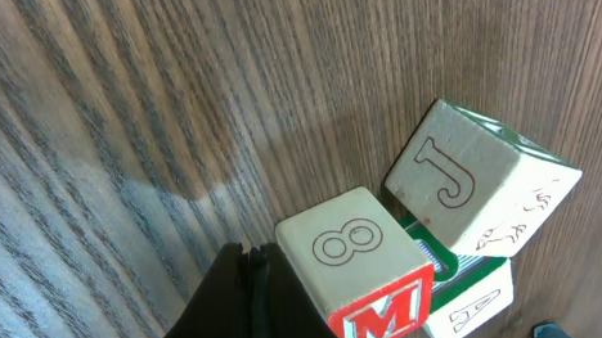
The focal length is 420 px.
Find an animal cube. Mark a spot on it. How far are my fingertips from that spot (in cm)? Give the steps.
Where the fingertips would meet: pixel (251, 264), depth ~ 9.5 cm
Animal cube: pixel (479, 181), depth ~ 10.0 cm
Ahead = object depth - fingertip depth = 10.0 - 9.5 = 0.5 cm
Right of the fingertips ~ 5.5 cm
Down from the fingertips ~ -1.8 cm
Distance = sqrt(ahead**2 + right**2 + down**2) = sqrt(0.5**2 + 5.5**2 + (-1.8)**2) = 5.8 cm
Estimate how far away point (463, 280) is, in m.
0.118
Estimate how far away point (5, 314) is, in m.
0.098
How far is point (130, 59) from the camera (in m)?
0.079
